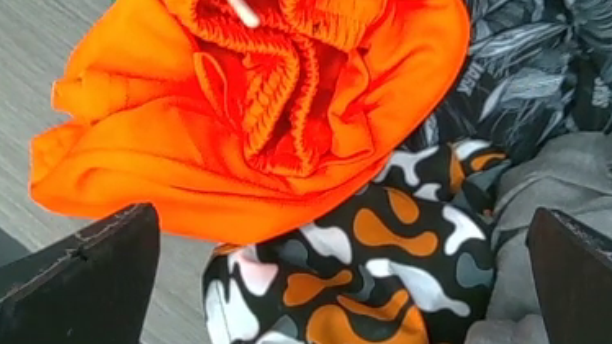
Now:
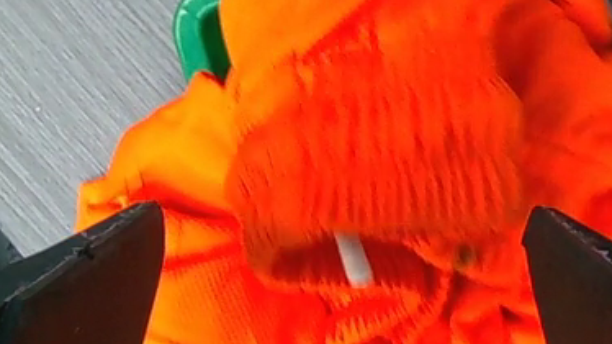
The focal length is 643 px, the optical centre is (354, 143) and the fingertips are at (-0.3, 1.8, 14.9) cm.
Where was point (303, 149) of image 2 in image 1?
out of view
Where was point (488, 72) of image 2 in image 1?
out of view
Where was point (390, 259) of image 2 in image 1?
[268, 17]
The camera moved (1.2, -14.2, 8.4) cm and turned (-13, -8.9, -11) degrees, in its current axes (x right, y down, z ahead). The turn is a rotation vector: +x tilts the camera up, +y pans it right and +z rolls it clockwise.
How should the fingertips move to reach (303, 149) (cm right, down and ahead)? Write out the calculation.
Same point in image 1: out of view, so can't triangulate
Estimated depth ≈ 14.7 cm
Right of the camera = (x - centre x) · depth / focal length = (303 - 354) · 14.7 / 643 = -1.2 cm
Down from the camera = (y - centre y) · depth / focal length = (149 - 143) · 14.7 / 643 = 0.1 cm
Offset = (right, down, depth) - fingertips = (-1.2, 0.1, 14.7) - (-0.3, 1.8, 14.9) = (-0.9, -1.7, -0.2) cm
Would the fingertips close on that exact spot? maybe
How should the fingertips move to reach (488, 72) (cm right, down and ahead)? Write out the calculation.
Same point in image 1: out of view, so can't triangulate
Estimated depth ≈ 14.6 cm
Right of the camera = (x - centre x) · depth / focal length = (488 - 354) · 14.6 / 643 = 3.0 cm
Down from the camera = (y - centre y) · depth / focal length = (72 - 143) · 14.6 / 643 = -1.6 cm
Offset = (right, down, depth) - fingertips = (3.0, -1.6, 14.6) - (-0.3, 1.8, 14.9) = (3.3, -3.4, -0.3) cm
Would the fingertips close on that exact spot? no
